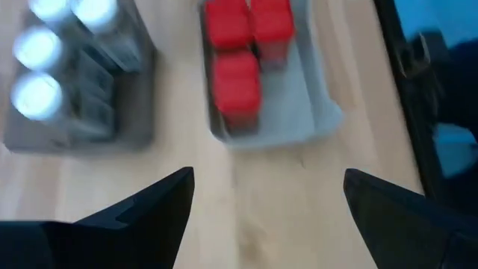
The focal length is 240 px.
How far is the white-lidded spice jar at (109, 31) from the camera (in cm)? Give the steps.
Actual size: about 4.8 cm
Opposite edges: (96, 42), (130, 17)
Size in the image = sqrt((130 - 96)^2 + (42 - 17)^2) = 42 px
Distance from the camera = focal length * actual size / size in the image = 240 * 4.8 / 42 = 27.4 cm
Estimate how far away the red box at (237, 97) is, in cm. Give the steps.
Actual size: about 8.3 cm
Opposite edges: (233, 54), (240, 129)
Size in the image = sqrt((240 - 233)^2 + (129 - 54)^2) = 75 px
Distance from the camera = focal length * actual size / size in the image = 240 * 8.3 / 75 = 26.6 cm
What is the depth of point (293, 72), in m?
0.344
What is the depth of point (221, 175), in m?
0.316
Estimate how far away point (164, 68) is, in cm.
35.9
